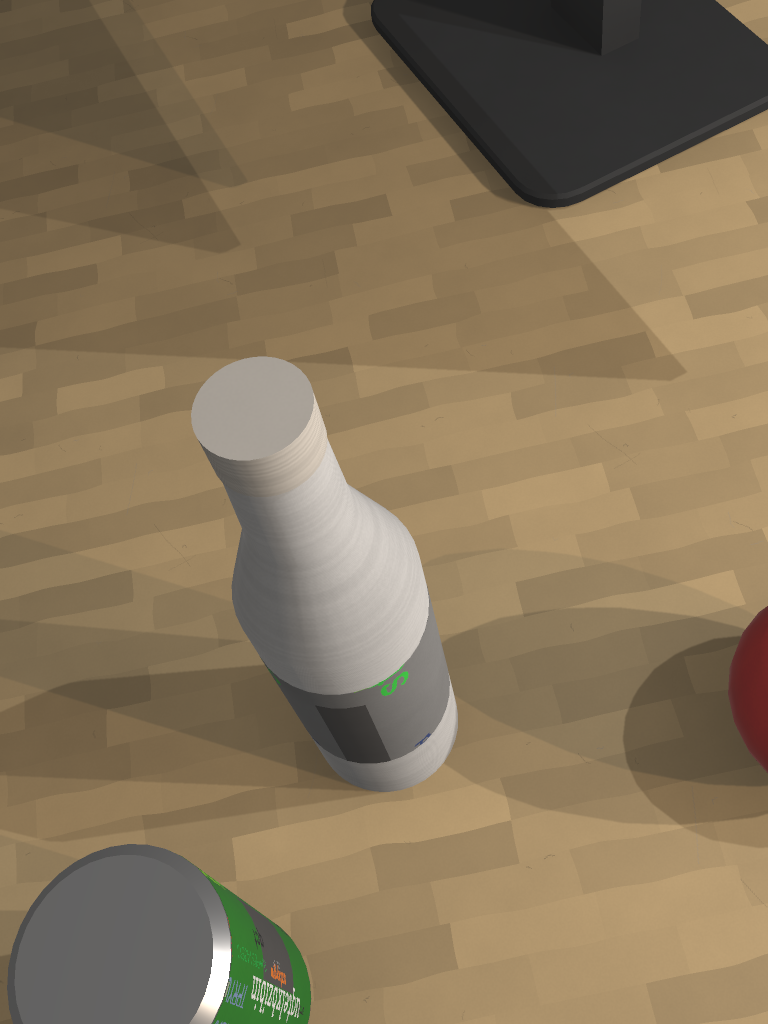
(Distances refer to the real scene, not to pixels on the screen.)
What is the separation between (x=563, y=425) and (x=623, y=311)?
7.4 centimetres

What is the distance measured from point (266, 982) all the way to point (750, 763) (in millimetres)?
206

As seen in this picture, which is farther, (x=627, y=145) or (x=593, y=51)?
(x=593, y=51)

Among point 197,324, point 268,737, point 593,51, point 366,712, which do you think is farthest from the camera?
point 593,51

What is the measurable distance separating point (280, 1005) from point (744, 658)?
201 millimetres

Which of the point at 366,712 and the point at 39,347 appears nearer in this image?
the point at 366,712

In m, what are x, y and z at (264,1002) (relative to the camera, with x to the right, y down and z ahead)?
(-0.038, 0.154, 0.343)

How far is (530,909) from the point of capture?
41.5 cm

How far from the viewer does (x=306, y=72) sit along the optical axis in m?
0.670

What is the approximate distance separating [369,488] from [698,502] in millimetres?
150

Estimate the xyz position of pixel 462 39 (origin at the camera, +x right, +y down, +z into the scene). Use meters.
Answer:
(0.047, -0.281, 0.649)

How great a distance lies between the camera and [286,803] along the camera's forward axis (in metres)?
0.448

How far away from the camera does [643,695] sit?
449mm

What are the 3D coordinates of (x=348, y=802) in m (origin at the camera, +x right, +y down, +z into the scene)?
(-0.014, 0.118, 0.445)

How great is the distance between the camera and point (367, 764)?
41.2 cm

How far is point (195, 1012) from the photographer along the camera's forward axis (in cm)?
29.9

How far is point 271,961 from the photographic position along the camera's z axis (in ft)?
1.162

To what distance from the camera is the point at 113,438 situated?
1.814 feet

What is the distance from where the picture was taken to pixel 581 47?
2.070ft

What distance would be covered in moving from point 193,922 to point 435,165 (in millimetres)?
444

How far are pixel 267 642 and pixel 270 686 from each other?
0.153 meters

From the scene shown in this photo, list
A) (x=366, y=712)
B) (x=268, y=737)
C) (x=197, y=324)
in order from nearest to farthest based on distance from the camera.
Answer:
(x=366, y=712) < (x=268, y=737) < (x=197, y=324)
